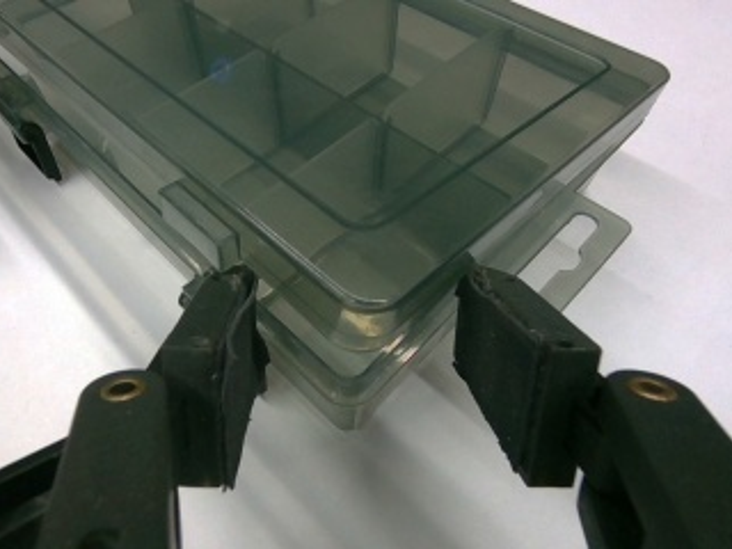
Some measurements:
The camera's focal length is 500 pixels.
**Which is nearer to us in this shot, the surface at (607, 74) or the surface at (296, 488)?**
the surface at (296, 488)

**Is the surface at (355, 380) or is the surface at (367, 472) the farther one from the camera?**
the surface at (367, 472)

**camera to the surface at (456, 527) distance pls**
approximately 12.3 cm

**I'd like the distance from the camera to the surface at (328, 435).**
approximately 13.3 cm

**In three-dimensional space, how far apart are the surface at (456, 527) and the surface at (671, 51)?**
approximately 22.7 cm

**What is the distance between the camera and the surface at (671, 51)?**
approximately 23.5 cm

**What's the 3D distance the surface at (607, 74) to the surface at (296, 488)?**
approximately 14.8 cm

